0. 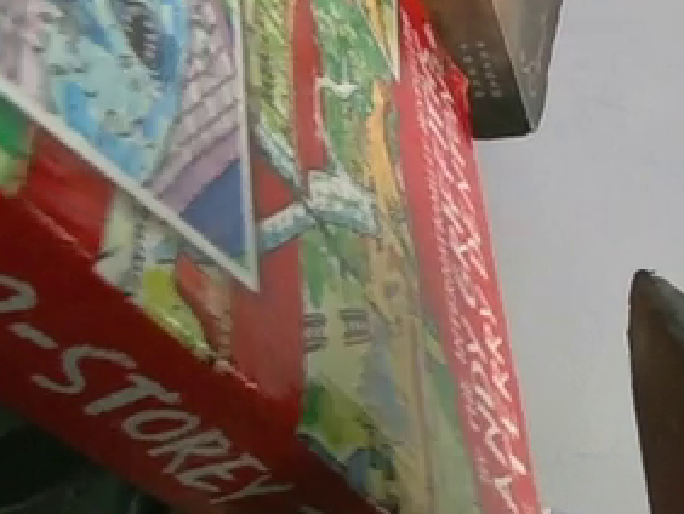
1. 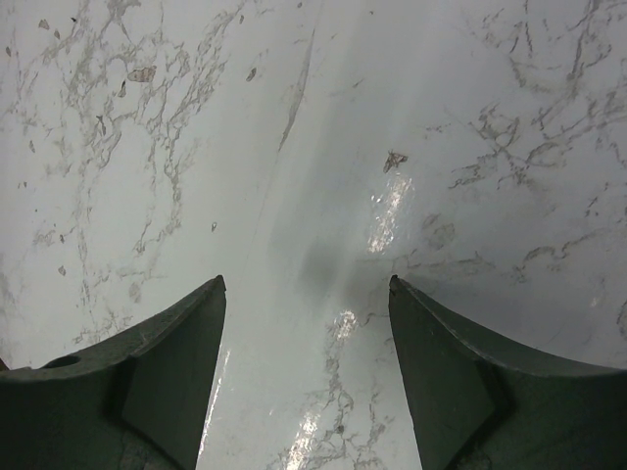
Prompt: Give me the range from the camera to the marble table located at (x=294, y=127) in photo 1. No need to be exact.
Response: 17 centimeters.

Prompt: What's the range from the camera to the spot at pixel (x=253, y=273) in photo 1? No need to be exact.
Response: 19 centimeters.

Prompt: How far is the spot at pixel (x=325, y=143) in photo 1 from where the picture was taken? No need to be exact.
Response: 16 centimeters.

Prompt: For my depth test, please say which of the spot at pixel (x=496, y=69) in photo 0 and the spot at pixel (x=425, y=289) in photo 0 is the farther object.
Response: The spot at pixel (x=496, y=69) in photo 0.

